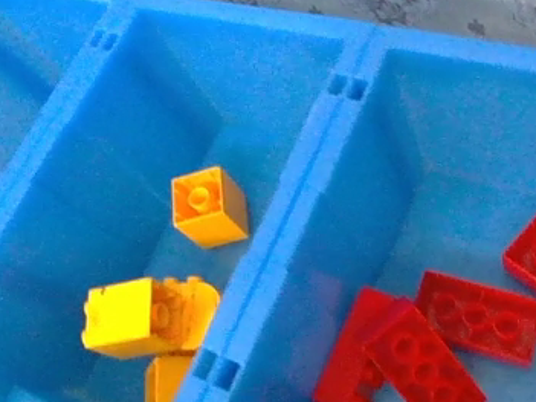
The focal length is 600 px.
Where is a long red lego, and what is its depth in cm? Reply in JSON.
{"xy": [480, 318], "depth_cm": 30.4}
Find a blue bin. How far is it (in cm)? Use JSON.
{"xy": [458, 138], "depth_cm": 31.4}
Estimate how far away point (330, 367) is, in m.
0.298
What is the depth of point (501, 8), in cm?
35.9
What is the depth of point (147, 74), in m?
0.350
